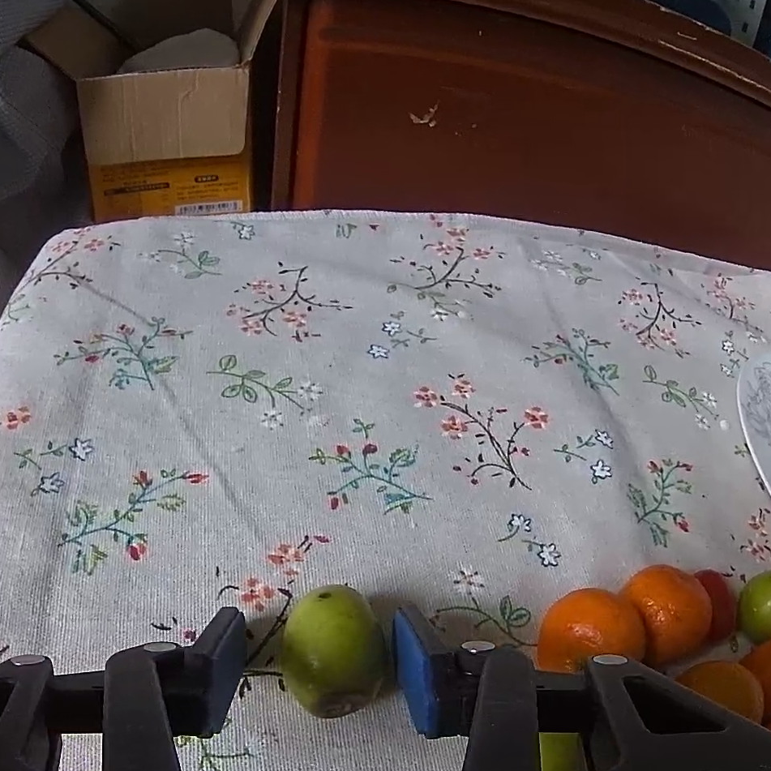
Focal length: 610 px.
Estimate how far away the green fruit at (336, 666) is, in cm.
16.0
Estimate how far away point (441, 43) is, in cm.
23.8
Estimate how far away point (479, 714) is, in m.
0.080
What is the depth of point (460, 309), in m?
0.275
